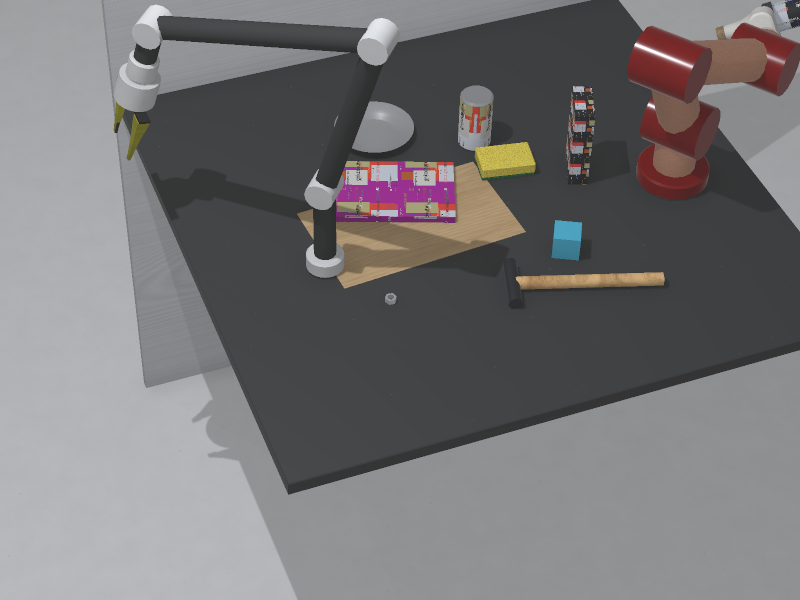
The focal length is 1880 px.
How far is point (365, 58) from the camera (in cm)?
312.6
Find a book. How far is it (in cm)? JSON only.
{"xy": [397, 192], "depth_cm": 367.3}
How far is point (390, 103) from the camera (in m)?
3.894
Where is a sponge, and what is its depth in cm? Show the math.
Location: (505, 161)
Edge pixels: (476, 164), (533, 158)
Size in the image = √((533 - 476)² + (164 - 158)²) = 57 px
True size ≈ 11.5 cm
Depth = focal length · true size / size in the image = 1880 · 11.5 / 57 = 379.3 cm
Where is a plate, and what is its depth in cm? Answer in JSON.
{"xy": [383, 128], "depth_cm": 382.9}
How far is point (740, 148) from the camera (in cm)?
515.9
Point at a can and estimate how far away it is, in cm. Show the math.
Location: (475, 117)
Edge pixels: (473, 150), (477, 86)
Size in the image = √((477 - 473)² + (150 - 86)²) = 64 px
True size ≈ 13.1 cm
Depth = focal length · true size / size in the image = 1880 · 13.1 / 64 = 384.8 cm
